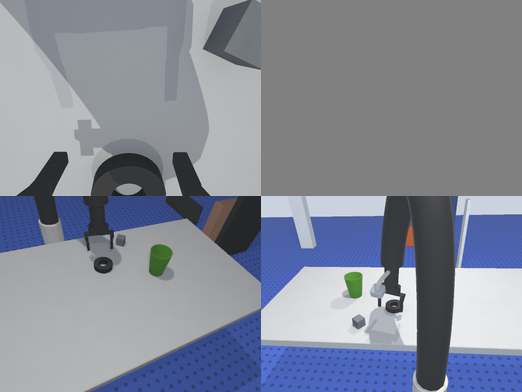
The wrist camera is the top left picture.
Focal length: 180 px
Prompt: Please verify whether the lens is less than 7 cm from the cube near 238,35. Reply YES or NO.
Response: NO

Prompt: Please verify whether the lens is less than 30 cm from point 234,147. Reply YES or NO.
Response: YES

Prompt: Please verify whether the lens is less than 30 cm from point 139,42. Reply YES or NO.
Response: YES

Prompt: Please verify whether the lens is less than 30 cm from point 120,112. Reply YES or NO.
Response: YES

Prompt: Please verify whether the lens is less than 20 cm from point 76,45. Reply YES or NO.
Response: YES

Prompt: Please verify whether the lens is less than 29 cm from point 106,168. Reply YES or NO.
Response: YES

